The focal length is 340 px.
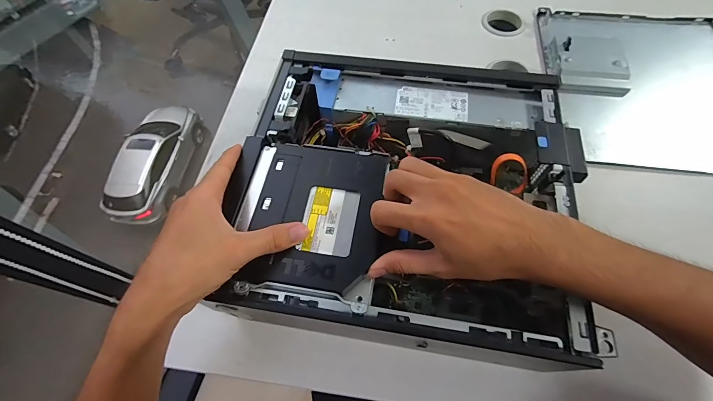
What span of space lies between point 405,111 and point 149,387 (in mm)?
333

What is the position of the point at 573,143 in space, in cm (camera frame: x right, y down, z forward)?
(21.2, -5.6, 33.1)

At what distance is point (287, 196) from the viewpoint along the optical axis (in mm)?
313

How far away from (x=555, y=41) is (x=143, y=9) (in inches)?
78.24

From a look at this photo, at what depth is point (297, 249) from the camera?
28.8 cm

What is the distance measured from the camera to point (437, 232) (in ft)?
0.792

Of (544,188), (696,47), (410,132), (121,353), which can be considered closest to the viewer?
(121,353)

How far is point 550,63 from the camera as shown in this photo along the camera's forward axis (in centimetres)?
49.7

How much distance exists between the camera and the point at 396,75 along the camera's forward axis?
1.262 ft

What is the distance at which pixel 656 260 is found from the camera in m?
0.237

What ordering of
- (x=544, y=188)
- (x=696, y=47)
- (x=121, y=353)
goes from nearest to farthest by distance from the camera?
(x=121, y=353) < (x=544, y=188) < (x=696, y=47)

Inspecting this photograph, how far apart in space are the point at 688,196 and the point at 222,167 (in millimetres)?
504

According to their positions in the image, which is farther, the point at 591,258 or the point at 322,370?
the point at 322,370

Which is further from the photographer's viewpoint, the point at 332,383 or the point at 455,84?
the point at 455,84

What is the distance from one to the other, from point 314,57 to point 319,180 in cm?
16.7

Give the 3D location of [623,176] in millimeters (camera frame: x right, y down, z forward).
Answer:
(312, -27, 395)

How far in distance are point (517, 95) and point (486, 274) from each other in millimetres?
226

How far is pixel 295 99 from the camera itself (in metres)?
0.371

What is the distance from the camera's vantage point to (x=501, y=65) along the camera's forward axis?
19.95 inches

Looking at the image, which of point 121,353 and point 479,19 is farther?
point 479,19

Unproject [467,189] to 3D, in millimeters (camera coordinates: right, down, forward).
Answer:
(82, -8, 249)

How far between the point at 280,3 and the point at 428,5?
259 mm

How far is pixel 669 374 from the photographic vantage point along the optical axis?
30.3 centimetres
